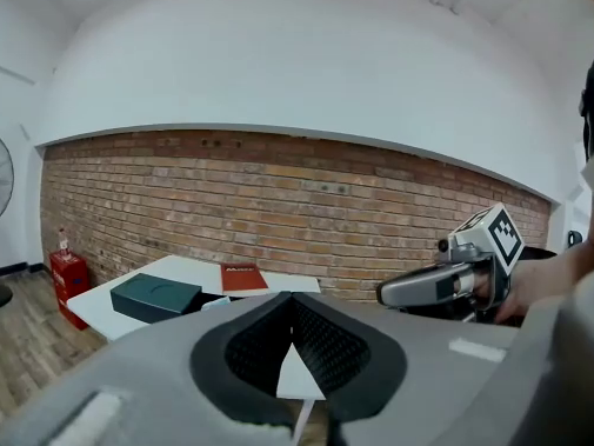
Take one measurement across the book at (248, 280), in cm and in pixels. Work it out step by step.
Actual size ≈ 17.2 cm
Opposite edges: (221, 280), (264, 280)
Apparent size = 264 - 221 = 43 px
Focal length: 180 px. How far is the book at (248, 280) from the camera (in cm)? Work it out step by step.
Depth = focal length * actual size / apparent size = 180 * 17.2 / 43 = 72.0 cm
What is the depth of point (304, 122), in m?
0.701
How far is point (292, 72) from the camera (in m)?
0.690
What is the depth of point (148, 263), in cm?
89.7
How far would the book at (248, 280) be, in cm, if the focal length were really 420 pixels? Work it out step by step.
Depth = focal length * actual size / apparent size = 420 * 17.2 / 43 = 168.0 cm
